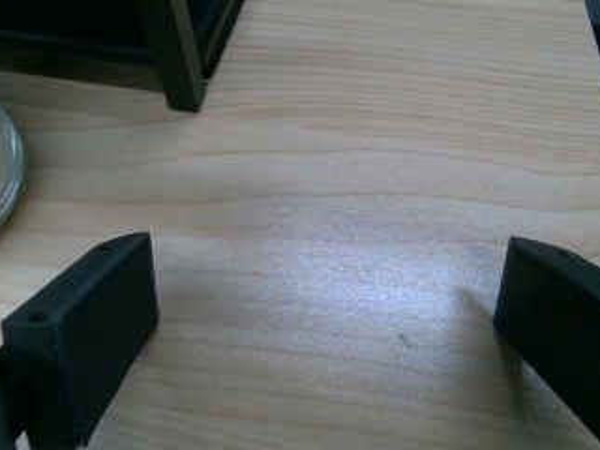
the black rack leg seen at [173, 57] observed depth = 77 mm
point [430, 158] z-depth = 85 mm
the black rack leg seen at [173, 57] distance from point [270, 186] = 31 mm
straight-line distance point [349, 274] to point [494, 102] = 52 mm
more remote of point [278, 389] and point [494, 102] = point [494, 102]
